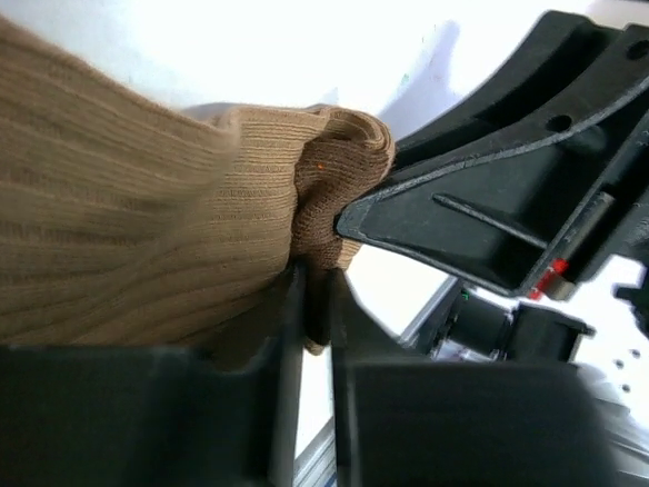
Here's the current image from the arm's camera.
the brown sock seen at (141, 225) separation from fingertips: 7 cm
